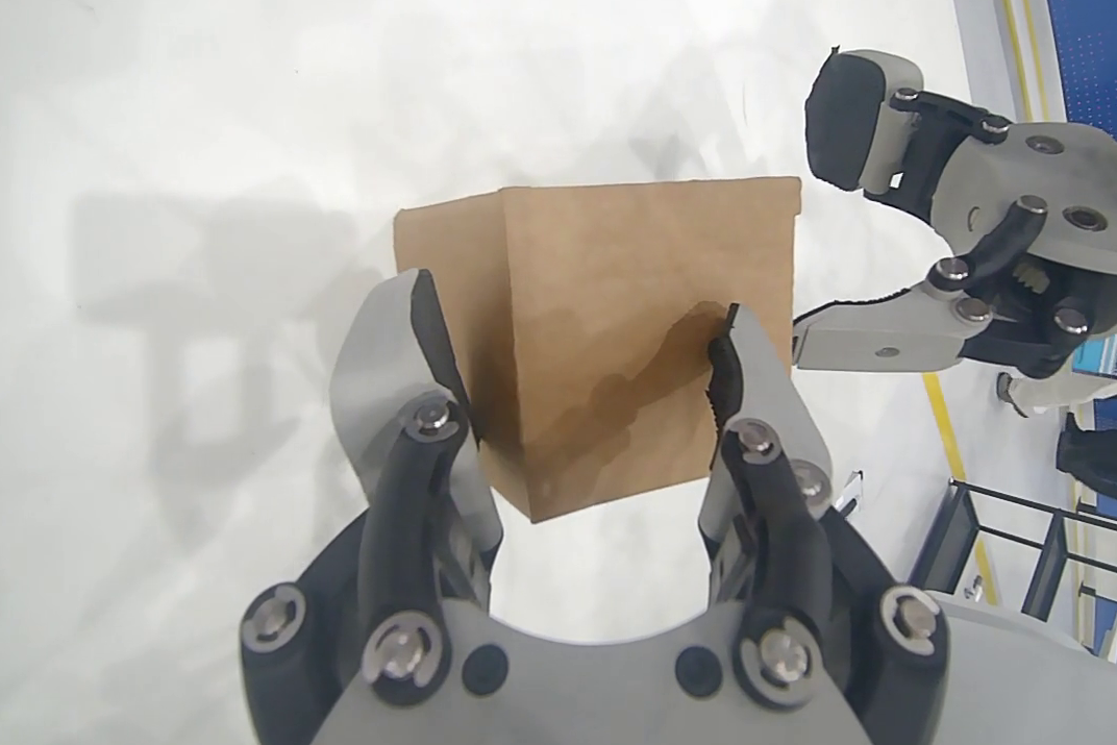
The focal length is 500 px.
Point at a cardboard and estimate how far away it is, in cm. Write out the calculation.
Pixel: (582, 303)
Endpoints: (596, 187), (608, 500)
Size in the image = √((608 - 596)² + (500 - 187)²) = 313 px
Actual size ≈ 7.7 cm
Distance = focal length × actual size / size in the image = 500 × 7.7 / 313 = 12.3 cm
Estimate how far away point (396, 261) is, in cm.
16.9
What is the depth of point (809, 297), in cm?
33.4
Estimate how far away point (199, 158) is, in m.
0.13
